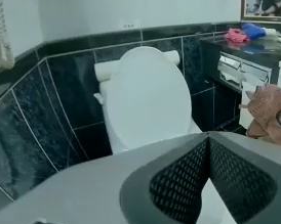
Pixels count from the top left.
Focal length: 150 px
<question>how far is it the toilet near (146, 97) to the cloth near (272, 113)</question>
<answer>Approximately 53.4 centimeters.</answer>
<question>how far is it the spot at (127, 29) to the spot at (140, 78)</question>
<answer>Approximately 27.0 centimeters.</answer>
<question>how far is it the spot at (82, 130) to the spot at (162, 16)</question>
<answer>Approximately 75.9 centimeters.</answer>
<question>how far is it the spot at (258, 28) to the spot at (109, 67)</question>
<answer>Approximately 81.6 centimeters.</answer>
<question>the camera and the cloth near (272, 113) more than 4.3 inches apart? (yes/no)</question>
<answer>Yes.</answer>
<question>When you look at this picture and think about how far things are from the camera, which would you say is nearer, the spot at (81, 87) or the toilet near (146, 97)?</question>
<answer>That's the toilet near (146, 97).</answer>
